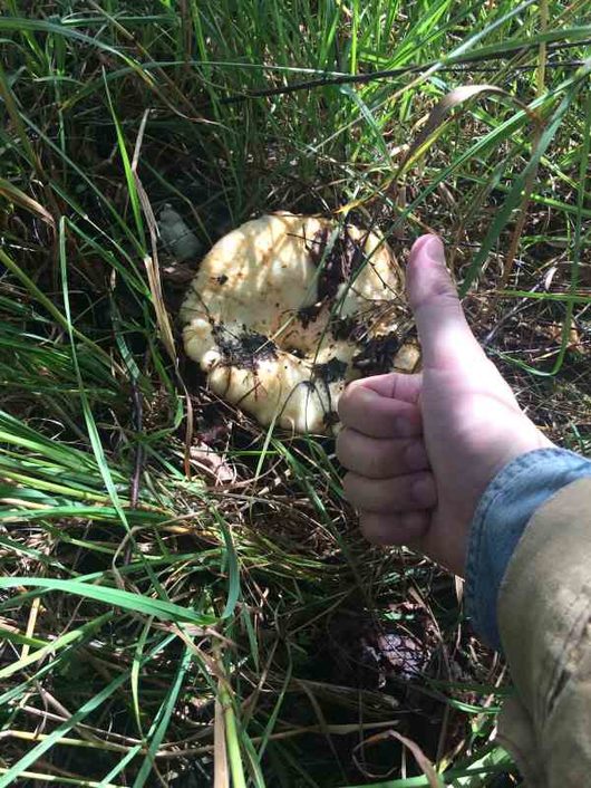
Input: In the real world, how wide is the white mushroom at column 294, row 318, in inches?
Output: 4.7 inches
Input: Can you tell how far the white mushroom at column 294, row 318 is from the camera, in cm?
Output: 59.2 centimetres
